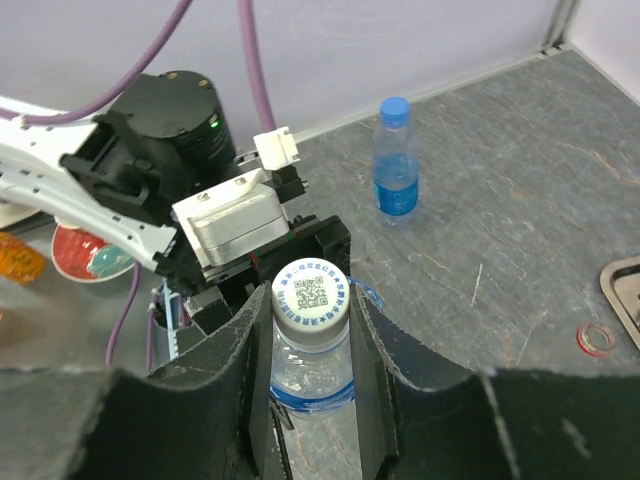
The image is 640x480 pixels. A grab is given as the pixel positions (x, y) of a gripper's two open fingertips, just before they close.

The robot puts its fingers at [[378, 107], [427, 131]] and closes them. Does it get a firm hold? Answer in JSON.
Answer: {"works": true}

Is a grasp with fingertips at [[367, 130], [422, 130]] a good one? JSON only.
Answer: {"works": true}

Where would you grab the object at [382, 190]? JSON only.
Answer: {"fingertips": [[364, 133], [427, 125]]}

